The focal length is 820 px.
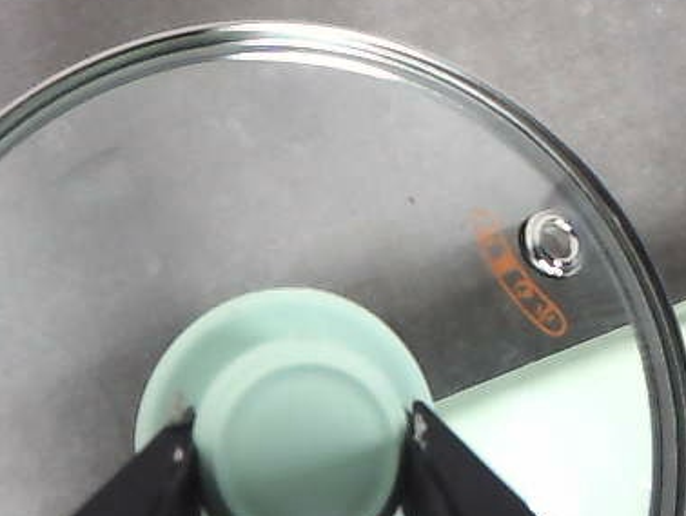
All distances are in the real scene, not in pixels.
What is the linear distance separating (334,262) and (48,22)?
0.571ft

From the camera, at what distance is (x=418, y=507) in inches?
4.14

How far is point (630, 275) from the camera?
6.31 inches

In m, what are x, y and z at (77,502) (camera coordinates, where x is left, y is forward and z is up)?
(0.111, 0.342, -0.102)

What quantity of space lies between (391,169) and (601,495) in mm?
166

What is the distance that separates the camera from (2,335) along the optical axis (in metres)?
0.339

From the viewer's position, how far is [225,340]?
11.8 centimetres

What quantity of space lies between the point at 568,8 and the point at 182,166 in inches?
7.99

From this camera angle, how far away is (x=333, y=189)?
1.215 feet

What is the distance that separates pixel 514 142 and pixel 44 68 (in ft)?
0.912

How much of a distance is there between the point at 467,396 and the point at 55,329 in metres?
0.175

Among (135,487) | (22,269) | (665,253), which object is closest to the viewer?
(135,487)

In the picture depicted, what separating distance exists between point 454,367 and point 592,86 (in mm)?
152

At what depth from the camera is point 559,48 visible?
0.401m

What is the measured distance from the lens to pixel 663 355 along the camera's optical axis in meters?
0.158

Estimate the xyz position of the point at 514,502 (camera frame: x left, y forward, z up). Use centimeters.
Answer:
(-1.9, 9.2, -2.7)

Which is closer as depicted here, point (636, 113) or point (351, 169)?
point (351, 169)

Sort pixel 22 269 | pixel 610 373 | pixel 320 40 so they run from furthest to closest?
pixel 22 269, pixel 610 373, pixel 320 40

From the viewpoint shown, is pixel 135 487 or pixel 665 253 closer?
pixel 135 487

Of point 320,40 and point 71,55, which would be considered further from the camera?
point 71,55

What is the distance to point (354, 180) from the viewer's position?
37.2cm

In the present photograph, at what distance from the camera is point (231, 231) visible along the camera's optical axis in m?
0.365

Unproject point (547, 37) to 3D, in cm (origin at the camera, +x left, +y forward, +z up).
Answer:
(-9.8, 40.2, 10.7)
